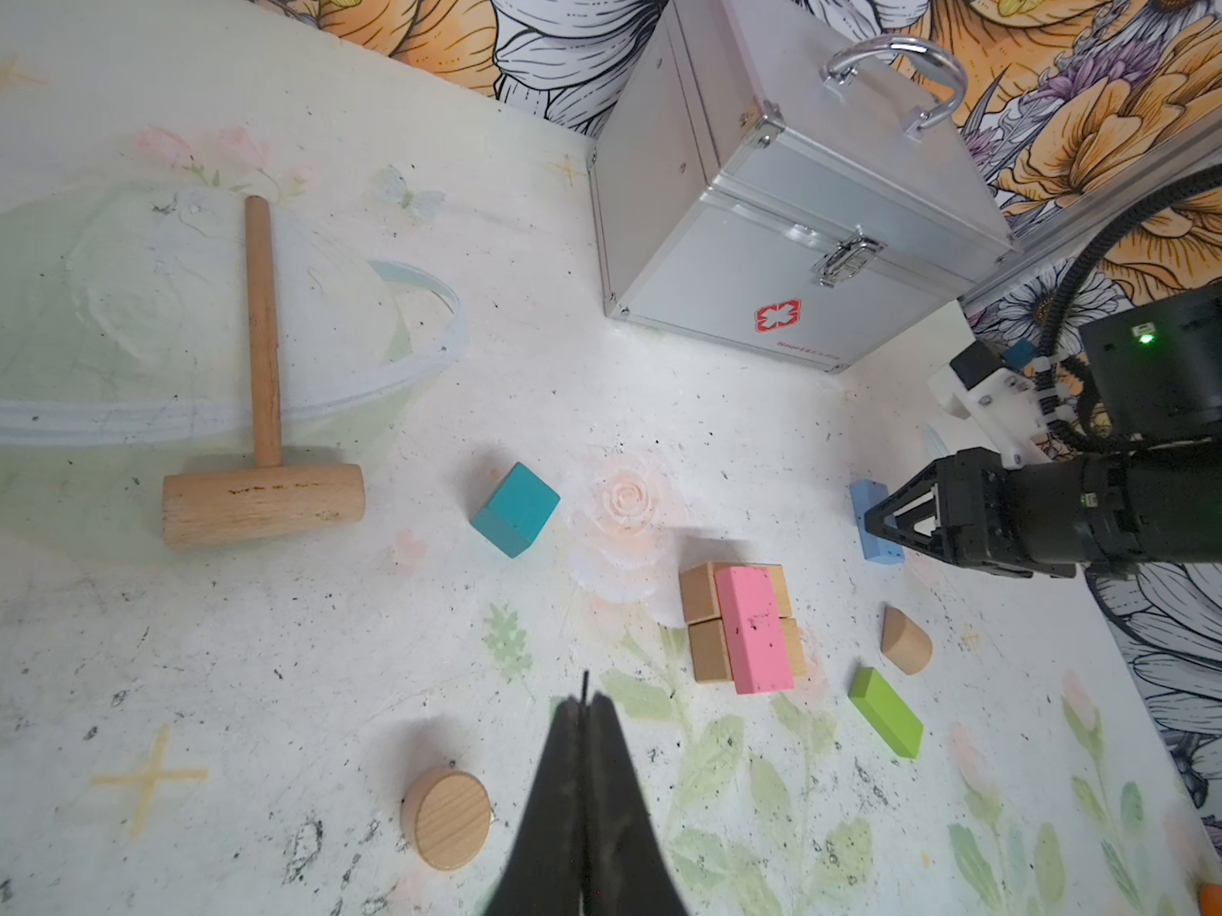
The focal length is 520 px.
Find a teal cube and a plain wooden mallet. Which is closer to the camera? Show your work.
Teal cube: pixel (515, 514), depth ≈ 25.9 cm
Plain wooden mallet: pixel (261, 501), depth ≈ 21.5 cm
Depths: 21.5 < 25.9
Closer: plain wooden mallet
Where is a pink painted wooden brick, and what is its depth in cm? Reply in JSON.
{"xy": [747, 592], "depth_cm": 28.6}
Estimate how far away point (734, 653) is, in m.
0.276
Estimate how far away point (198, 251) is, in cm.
27.1
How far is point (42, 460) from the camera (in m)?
0.209
